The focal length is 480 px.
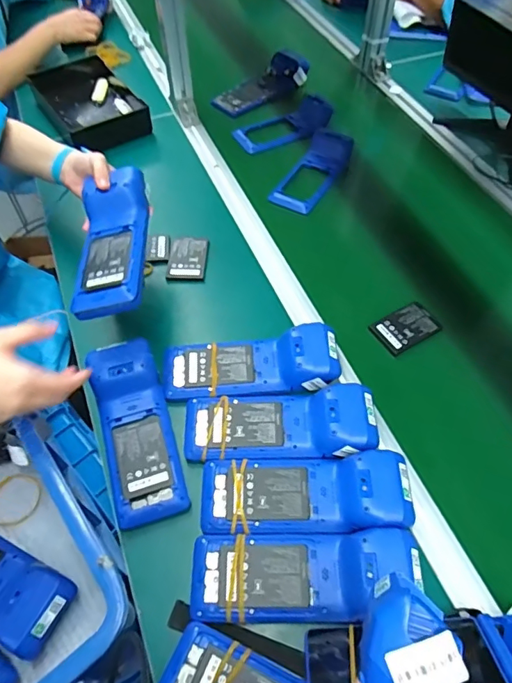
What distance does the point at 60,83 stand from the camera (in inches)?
39.90

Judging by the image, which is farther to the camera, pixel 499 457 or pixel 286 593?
pixel 499 457

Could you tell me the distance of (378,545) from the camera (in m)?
0.47

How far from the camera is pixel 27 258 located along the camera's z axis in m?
1.37

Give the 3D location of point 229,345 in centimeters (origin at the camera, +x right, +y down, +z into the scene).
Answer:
(-3.6, 0.5, 64.3)

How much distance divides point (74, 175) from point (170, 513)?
0.46 m

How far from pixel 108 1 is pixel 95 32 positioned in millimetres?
137

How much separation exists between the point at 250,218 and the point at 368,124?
51.9 cm

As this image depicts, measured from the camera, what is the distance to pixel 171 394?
606mm

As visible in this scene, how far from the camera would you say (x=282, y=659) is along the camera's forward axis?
461 millimetres

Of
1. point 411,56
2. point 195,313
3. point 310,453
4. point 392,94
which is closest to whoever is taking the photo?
point 310,453

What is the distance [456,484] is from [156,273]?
1.975 feet

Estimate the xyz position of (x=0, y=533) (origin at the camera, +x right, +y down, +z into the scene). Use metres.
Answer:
(-0.321, 0.242, 0.604)

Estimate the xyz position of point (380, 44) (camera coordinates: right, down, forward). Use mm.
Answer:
(259, -619, 1002)

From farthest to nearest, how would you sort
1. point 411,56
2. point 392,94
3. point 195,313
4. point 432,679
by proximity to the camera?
point 411,56, point 392,94, point 195,313, point 432,679

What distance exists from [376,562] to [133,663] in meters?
0.28

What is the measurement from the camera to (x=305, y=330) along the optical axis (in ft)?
2.01

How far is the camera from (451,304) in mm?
895

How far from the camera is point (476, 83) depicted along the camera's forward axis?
0.90m

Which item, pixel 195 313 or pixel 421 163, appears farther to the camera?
pixel 421 163

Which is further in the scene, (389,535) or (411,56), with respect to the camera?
(411,56)

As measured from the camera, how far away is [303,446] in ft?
1.82

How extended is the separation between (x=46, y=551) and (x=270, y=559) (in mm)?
295
